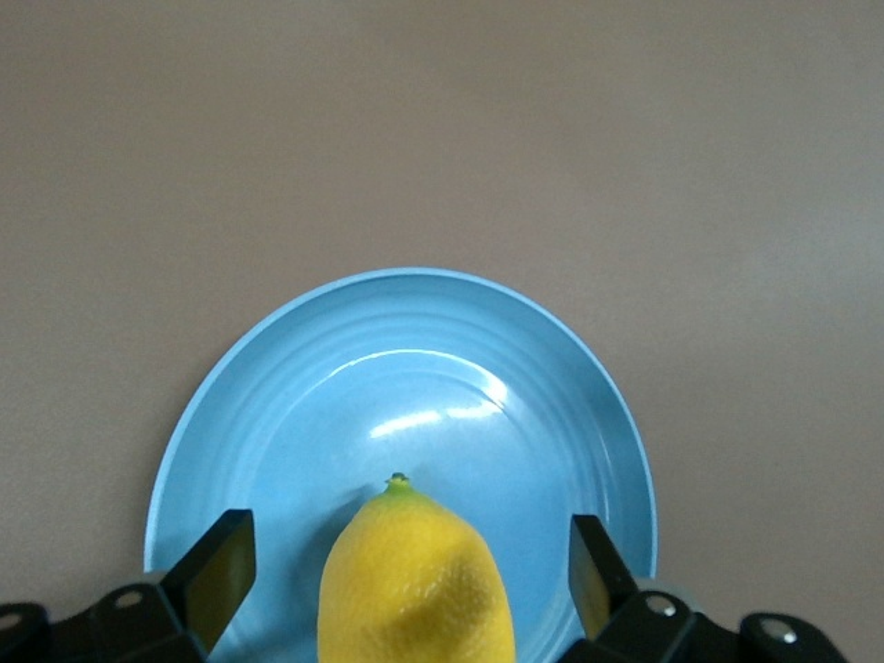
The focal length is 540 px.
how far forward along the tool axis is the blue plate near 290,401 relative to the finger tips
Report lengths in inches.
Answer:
Around 1.8 in.
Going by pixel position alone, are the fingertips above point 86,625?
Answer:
Yes.
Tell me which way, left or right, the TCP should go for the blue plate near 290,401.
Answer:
Left.
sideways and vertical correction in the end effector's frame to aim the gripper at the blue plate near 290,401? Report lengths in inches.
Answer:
2.0 in left, 1.3 in up.
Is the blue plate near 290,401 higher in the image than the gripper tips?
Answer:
Yes.
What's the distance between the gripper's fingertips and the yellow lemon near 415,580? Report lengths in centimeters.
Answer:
Around 1.8 cm.
